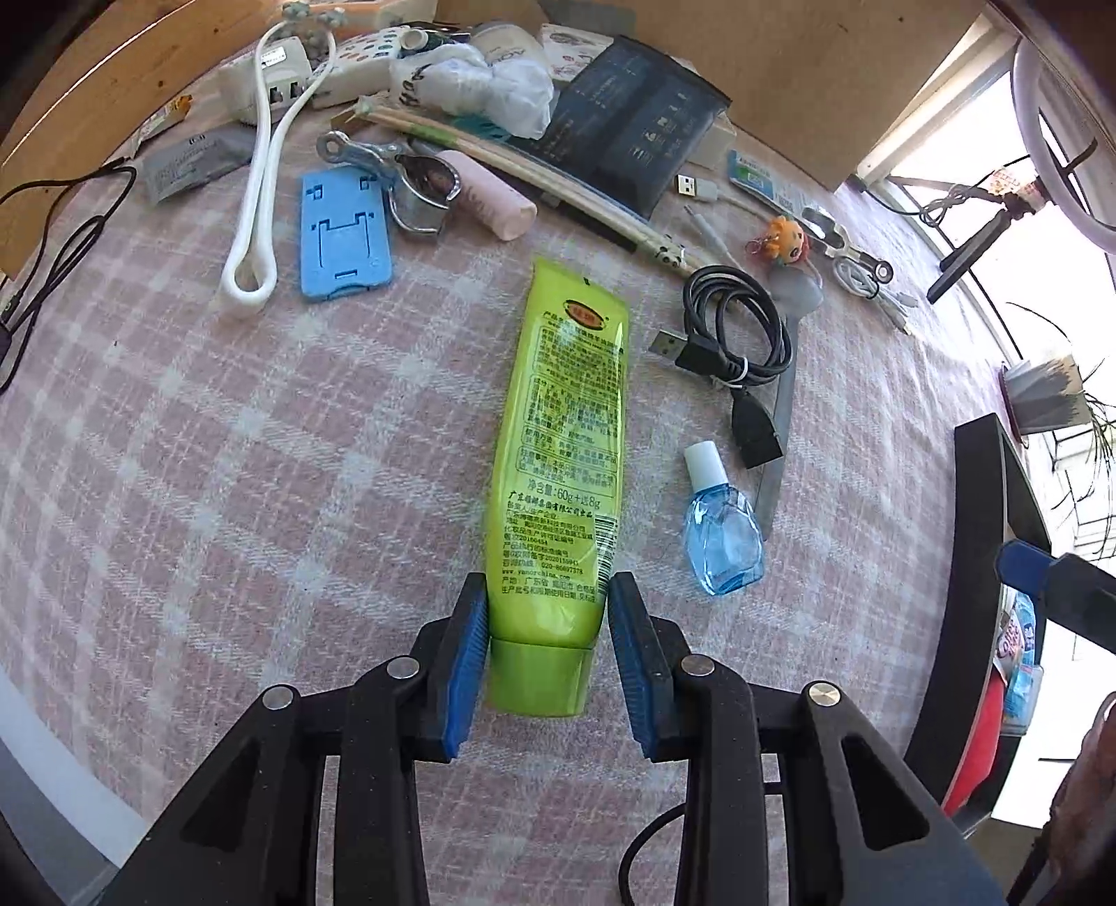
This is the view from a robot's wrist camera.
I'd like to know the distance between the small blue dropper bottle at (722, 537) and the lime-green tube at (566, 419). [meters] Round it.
0.07 m.

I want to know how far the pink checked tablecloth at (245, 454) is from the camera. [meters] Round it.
0.12 m.

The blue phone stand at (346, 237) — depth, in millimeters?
137 mm.

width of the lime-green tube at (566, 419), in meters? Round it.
0.04 m.

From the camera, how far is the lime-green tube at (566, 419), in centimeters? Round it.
12 cm.

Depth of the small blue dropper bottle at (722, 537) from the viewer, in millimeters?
135 mm.

